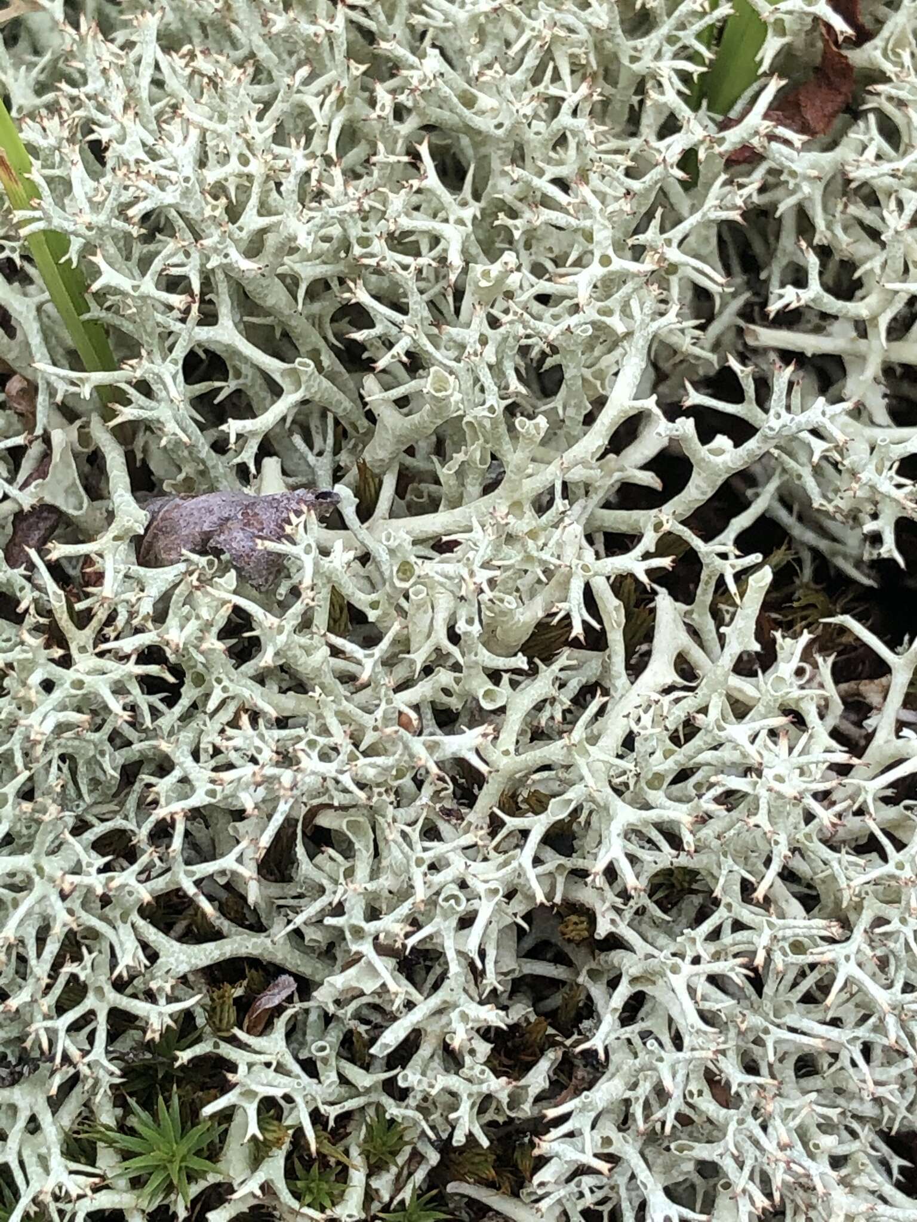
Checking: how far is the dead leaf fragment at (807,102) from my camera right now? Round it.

7 in

